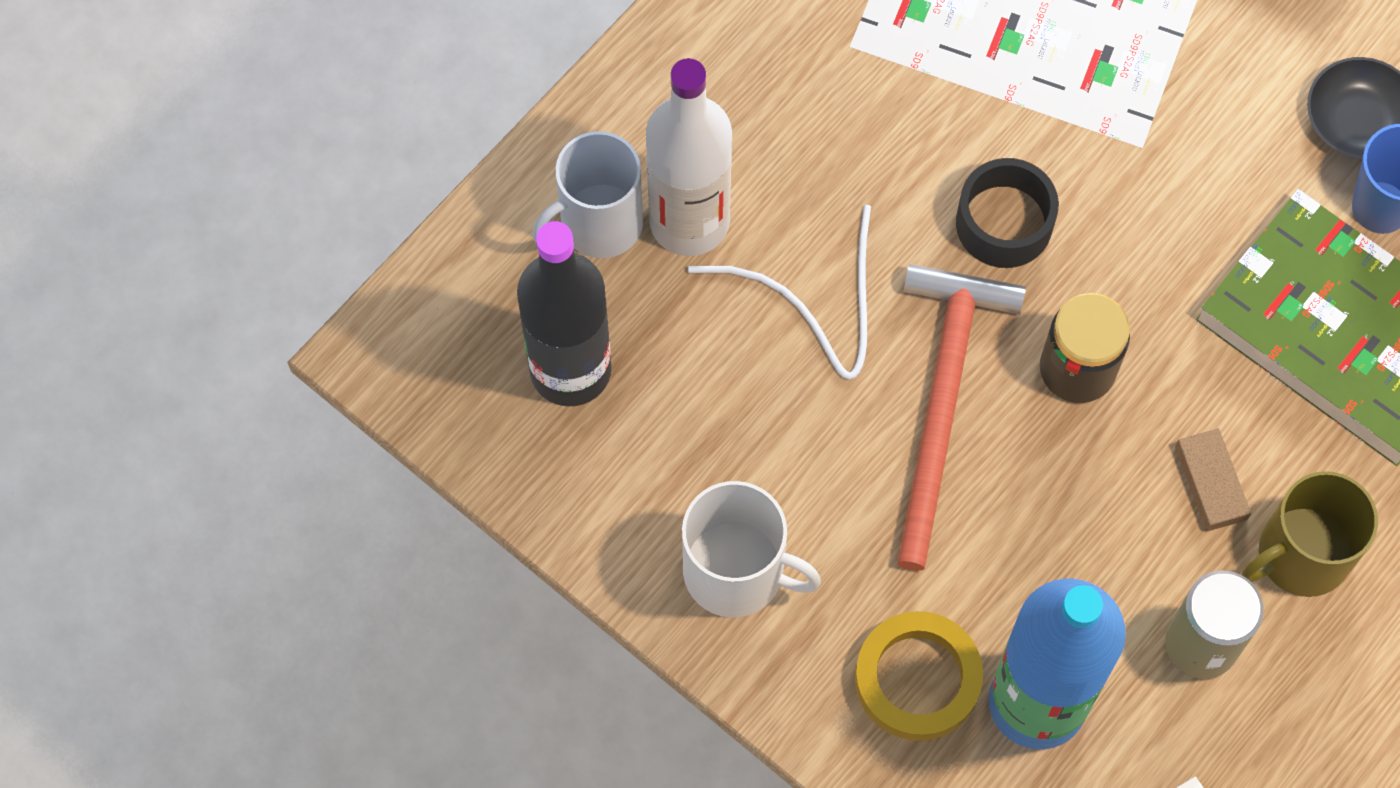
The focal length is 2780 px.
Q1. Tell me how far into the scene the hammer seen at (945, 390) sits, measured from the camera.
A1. It's about 254 centimeters away.

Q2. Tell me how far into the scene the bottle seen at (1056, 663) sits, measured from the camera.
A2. It's about 222 centimeters away.

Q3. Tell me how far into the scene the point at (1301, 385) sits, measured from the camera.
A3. It's about 255 centimeters away.

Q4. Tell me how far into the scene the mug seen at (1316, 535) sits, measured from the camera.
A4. It's about 251 centimeters away.

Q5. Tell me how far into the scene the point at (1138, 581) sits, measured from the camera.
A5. It's about 250 centimeters away.

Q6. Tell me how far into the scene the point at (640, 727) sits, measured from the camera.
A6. It's about 336 centimeters away.

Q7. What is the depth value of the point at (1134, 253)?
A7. I'd say 261 centimeters.

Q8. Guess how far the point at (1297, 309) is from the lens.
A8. The point at (1297, 309) sits about 256 centimeters away.

